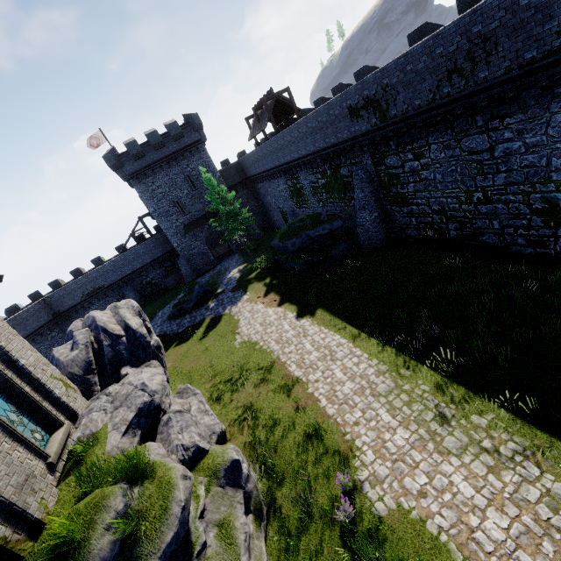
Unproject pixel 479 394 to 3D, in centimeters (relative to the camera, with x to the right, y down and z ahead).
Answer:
(627, 359, 881)

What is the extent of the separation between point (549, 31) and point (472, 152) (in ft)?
15.6

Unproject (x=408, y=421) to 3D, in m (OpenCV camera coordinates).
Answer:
(4.15, 4.58, 9.13)

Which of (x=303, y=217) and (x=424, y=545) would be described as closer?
(x=424, y=545)

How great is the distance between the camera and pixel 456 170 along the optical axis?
14.1 meters

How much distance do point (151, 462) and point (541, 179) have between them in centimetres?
1709

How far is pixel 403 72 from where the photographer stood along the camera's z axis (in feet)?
42.9

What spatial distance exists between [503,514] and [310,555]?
4763 mm

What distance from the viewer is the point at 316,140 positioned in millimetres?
21578

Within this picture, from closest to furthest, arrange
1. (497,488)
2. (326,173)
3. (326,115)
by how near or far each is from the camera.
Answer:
(497,488), (326,115), (326,173)

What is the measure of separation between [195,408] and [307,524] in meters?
6.42

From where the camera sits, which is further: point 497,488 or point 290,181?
point 290,181

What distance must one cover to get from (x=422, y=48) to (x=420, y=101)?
1990 millimetres

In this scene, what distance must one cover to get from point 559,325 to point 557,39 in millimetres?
9041

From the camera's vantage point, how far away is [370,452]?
28.9ft

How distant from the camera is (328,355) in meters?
13.4

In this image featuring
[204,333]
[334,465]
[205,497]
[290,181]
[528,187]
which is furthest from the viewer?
[290,181]

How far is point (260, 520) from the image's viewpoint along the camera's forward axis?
831 centimetres

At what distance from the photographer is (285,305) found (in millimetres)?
19641

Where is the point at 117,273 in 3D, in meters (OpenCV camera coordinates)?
(-21.56, -0.98, 37.00)

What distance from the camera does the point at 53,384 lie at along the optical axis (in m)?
9.78

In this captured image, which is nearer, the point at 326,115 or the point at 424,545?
the point at 424,545

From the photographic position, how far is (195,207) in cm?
3606
